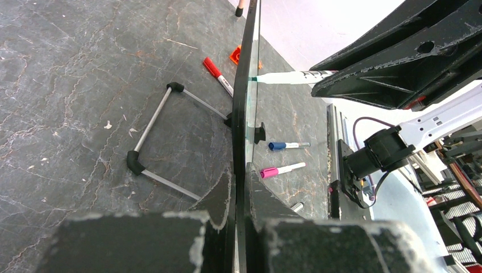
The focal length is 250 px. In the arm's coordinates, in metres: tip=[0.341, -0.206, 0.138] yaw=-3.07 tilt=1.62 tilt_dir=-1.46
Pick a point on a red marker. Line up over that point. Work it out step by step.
Red marker: at (208, 62)
Where the gripper would land: (157, 235)
Error right in the image ≈ 0.013 m
Error up in the image ≈ 0.302 m
Image right, in the arm's axes = (cos(yaw), sin(yaw)) = (cos(-3.07), sin(-3.07)) = (-0.997, -0.072)
Image up, in the arm's axes = (-sin(yaw), cos(yaw)) = (0.072, -0.997)
Move = error right × image right + error up × image up = 0.013 × (-0.997, -0.072) + 0.302 × (0.072, -0.997) = (0.009, -0.302) m
Target = tip + move = (0.341, -0.206) + (0.009, -0.302) = (0.350, -0.508) m
Length of the move = √(0.009² + (-0.302)²) = 0.302 m
Lined up already (within 0.02 m)? 0.302 ≥ 0.02, so no
